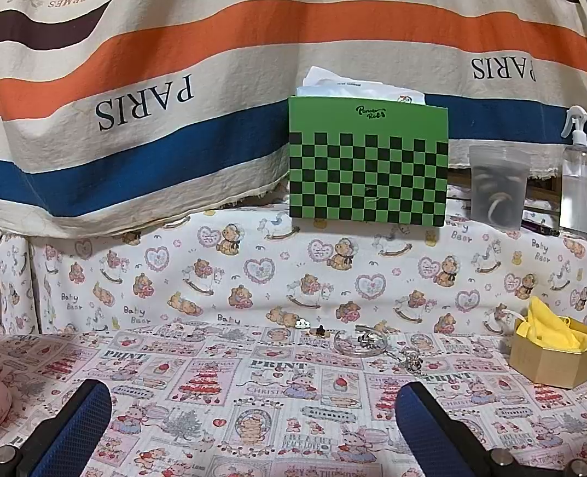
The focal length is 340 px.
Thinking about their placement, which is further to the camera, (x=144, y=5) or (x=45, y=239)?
(x=45, y=239)

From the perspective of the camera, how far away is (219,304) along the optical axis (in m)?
0.406

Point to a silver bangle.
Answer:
(360, 342)

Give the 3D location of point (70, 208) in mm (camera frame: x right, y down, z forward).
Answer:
(-271, -46, 349)

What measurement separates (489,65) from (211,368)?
56.1 cm

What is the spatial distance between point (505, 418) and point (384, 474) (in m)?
0.134

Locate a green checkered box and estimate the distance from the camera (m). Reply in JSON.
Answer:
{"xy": [368, 166], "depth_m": 0.343}

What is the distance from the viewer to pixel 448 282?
0.378m

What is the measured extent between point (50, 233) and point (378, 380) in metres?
0.455

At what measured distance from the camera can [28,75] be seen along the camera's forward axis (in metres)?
0.313

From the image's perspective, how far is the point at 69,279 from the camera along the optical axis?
0.422 meters

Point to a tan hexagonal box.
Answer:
(554, 352)

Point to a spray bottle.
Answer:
[579,183]

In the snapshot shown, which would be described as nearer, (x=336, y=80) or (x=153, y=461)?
(x=153, y=461)

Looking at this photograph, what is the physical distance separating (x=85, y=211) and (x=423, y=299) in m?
0.428

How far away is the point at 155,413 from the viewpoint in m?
0.227

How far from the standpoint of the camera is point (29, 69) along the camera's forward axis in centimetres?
31.4

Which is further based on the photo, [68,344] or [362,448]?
[68,344]

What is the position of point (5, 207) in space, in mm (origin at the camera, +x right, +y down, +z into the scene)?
(-445, -69, 385)

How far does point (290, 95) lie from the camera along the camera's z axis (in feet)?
1.380

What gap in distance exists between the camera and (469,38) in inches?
15.92

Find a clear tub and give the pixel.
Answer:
(499, 185)
